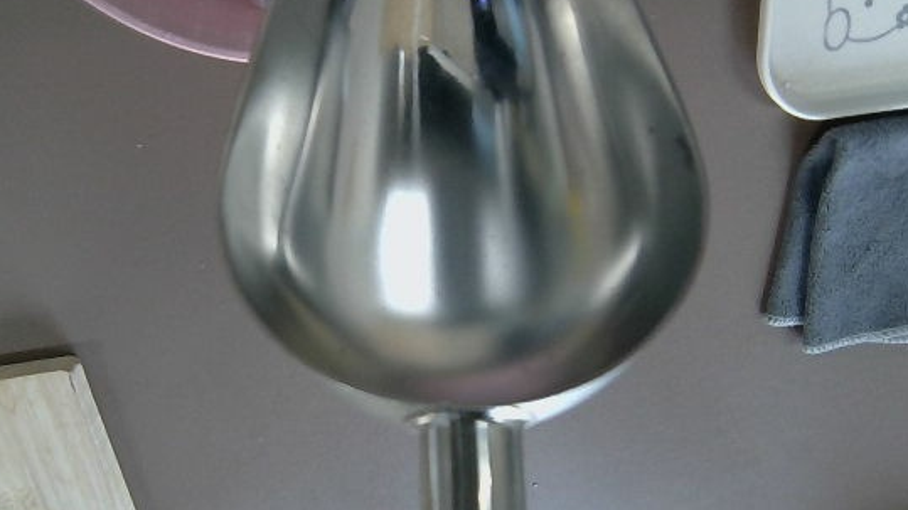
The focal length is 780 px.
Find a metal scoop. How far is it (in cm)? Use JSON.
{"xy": [462, 167], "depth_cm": 12.0}
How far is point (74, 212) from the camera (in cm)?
36.4
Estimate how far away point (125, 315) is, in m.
0.388
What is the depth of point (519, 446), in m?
0.121
